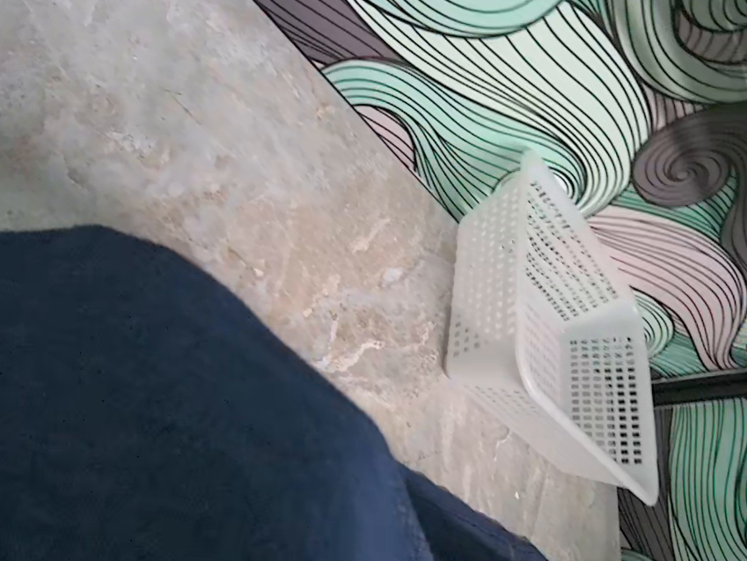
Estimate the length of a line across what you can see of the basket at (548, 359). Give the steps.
Real size ~ 38.1 cm
Opposite edges: (463, 218), (653, 502)
Size in the image = sqrt((653 - 463)**2 + (502 - 218)**2) = 342 px
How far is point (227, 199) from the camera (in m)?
0.428
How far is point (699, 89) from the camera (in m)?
0.556
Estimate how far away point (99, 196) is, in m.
0.351
